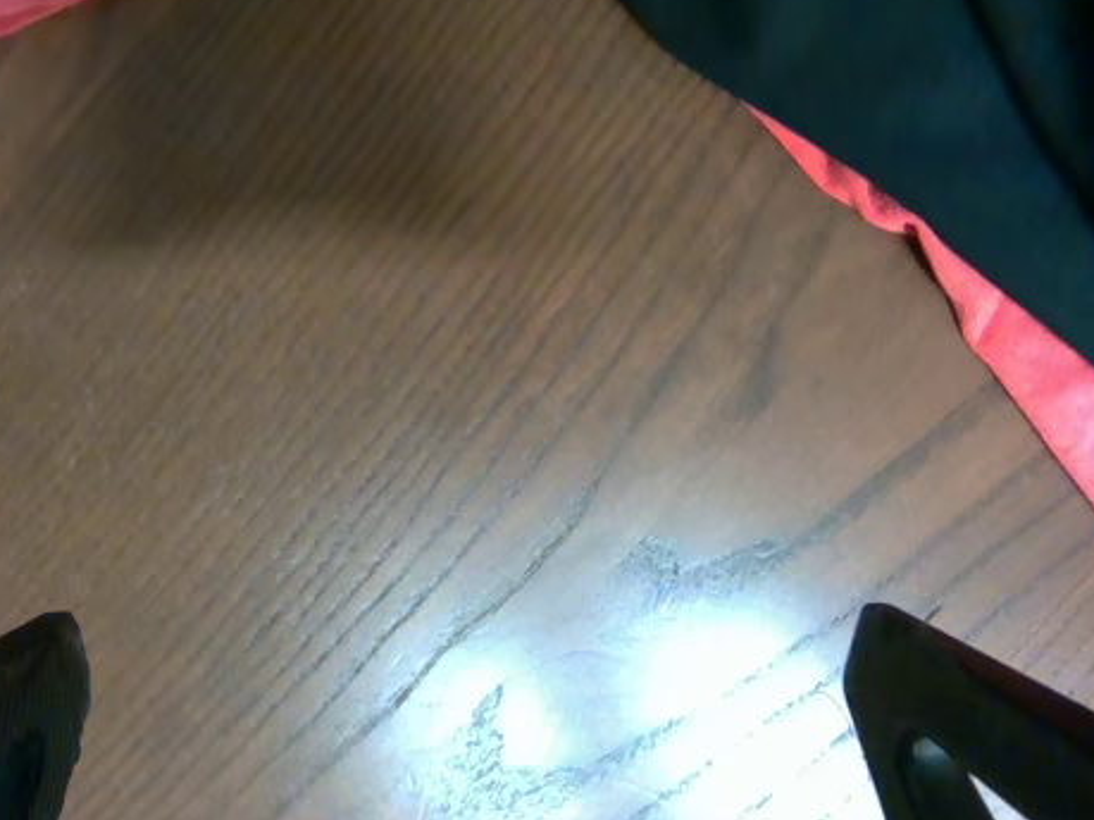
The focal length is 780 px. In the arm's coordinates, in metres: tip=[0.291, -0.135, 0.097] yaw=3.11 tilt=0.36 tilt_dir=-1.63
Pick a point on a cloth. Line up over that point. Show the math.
Cloth: at (1009, 87)
Where the gripper would land: (456, 495)
Error right in the picture ≈ 0.130 m
Error up in the picture ≈ 0.100 m
Picture right, in the arm's axes = (cos(yaw), sin(yaw)) = (cos(3.11), sin(3.11)) = (-1.000, 0.032)
Picture up, in the arm's axes = (-sin(yaw), cos(yaw)) = (-0.032, -1.000)
Move = error right × picture right + error up × picture up = 0.130 × (-1.000, 0.032) + 0.100 × (-0.032, -1.000) = (-0.133, -0.096) m
Goal = tip + move = (0.291, -0.135) + (-0.133, -0.096) = (0.158, -0.231) m
Length of the move = √((-0.133)² + (-0.096)²) = 0.164 m
Lined up before the move (within 0.02 m)? 0.164 ≥ 0.02, so no
